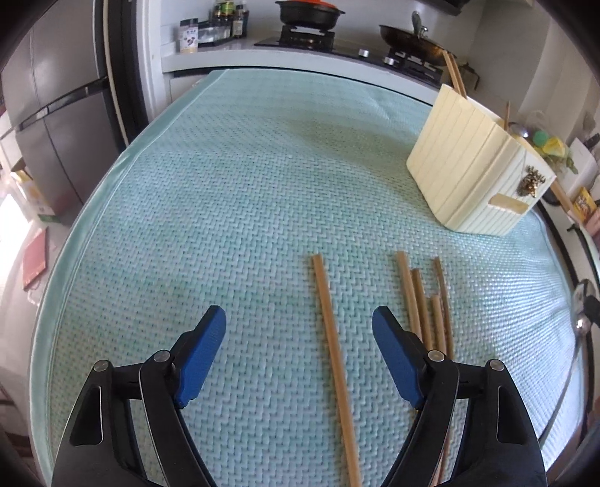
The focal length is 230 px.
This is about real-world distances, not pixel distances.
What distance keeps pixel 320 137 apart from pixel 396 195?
0.401 ft

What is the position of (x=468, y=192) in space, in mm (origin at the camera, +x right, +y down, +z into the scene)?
(161, -52, 171)

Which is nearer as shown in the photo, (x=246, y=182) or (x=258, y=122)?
(x=246, y=182)

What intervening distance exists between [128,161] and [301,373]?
0.283 metres

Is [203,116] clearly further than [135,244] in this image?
Yes

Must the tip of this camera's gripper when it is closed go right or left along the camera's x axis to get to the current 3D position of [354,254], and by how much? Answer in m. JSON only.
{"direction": "right", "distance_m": 0.043}

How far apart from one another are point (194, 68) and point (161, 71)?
0.099m

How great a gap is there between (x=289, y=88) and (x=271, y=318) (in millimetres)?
429

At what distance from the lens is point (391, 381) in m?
0.123

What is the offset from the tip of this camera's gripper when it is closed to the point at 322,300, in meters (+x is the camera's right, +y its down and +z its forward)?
(0.016, 0.000, 0.018)

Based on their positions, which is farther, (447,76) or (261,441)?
(447,76)

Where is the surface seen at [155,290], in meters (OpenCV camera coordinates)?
(-0.098, 0.030, 0.136)

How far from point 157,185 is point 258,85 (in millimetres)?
325

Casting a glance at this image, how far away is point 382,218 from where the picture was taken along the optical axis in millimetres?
203

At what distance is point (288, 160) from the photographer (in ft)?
0.759

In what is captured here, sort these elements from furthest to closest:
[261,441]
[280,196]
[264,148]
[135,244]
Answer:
[264,148] > [280,196] > [135,244] > [261,441]

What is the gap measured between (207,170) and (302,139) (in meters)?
0.123

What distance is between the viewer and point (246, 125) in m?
0.269

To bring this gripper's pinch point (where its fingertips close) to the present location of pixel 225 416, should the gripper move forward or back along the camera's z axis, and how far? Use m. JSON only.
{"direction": "back", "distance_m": 0.030}

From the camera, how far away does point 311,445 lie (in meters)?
0.096

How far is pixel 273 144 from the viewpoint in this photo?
24.7cm

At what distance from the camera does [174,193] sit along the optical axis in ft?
0.616

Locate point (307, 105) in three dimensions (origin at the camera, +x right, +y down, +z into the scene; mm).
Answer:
(16, -234, 331)

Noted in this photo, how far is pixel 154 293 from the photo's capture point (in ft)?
0.441

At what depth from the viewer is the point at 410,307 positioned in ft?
0.497

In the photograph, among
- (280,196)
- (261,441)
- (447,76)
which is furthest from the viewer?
(447,76)

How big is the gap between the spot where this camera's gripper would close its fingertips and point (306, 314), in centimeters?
1.7
